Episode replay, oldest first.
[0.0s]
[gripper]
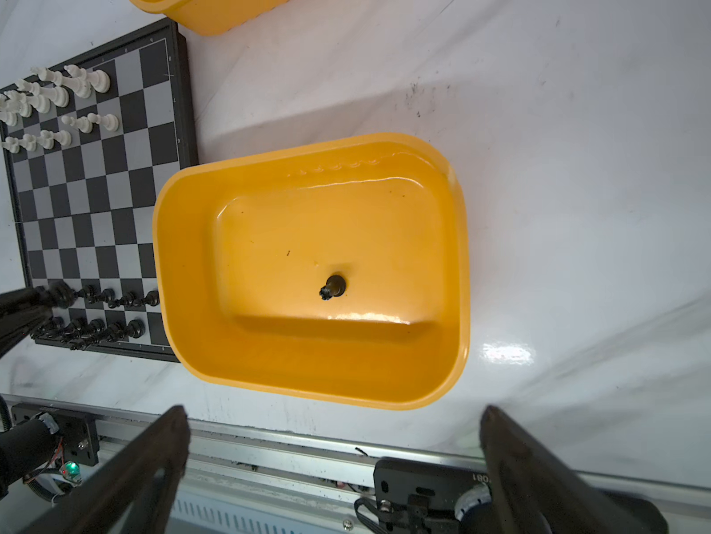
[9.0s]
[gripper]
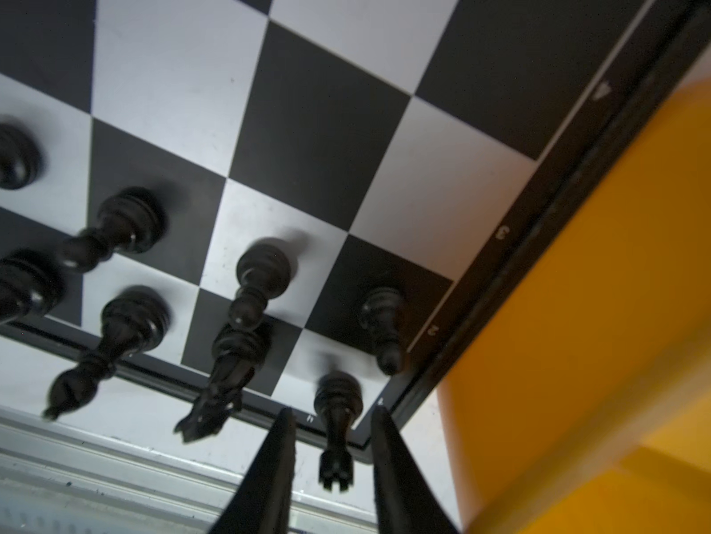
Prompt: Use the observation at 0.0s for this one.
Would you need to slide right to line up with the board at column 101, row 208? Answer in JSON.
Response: {"value": false}

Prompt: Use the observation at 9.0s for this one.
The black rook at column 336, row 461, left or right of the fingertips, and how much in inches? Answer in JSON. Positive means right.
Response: {"right_in": 0.1}

